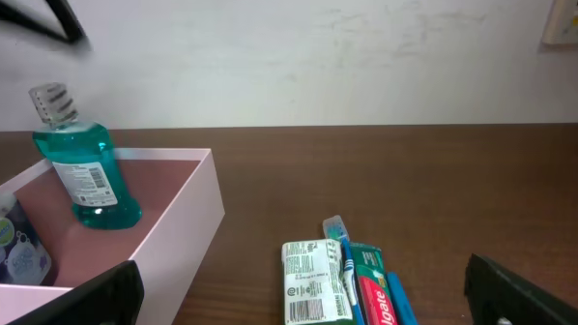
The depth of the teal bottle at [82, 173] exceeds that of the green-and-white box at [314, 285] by 0.076 metres.
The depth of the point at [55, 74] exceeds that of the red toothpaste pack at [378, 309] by 0.393 metres.
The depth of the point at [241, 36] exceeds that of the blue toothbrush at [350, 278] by 0.280 metres.
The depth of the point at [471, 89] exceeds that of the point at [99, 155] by 0.231 metres.
